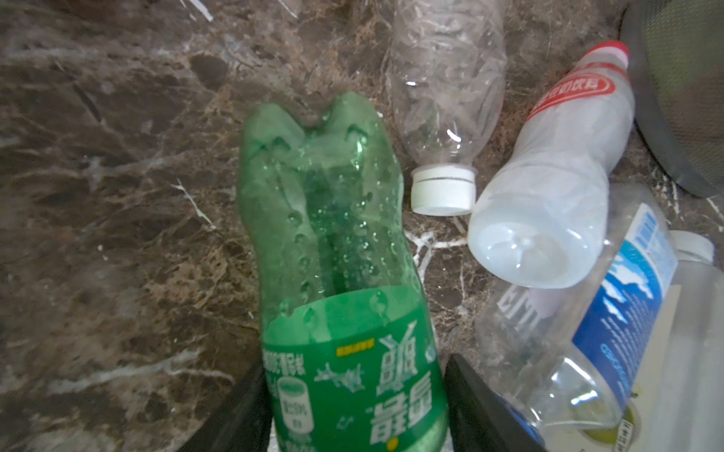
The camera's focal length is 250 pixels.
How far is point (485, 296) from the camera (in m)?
0.157
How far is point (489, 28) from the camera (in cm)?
12.6
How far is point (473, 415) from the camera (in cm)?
7.1
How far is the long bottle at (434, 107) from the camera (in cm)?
12.7
